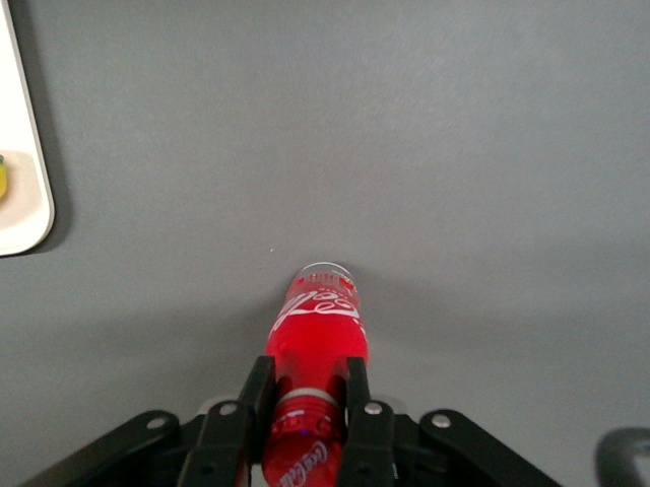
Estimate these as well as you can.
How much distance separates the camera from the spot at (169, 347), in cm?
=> around 30.6 cm
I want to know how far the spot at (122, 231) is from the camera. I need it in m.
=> around 0.294 m
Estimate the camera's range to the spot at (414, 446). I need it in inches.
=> around 3.9 in
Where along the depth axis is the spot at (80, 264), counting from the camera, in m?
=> around 0.295 m
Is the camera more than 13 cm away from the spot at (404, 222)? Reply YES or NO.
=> YES
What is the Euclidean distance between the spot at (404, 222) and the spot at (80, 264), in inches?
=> around 9.8 in
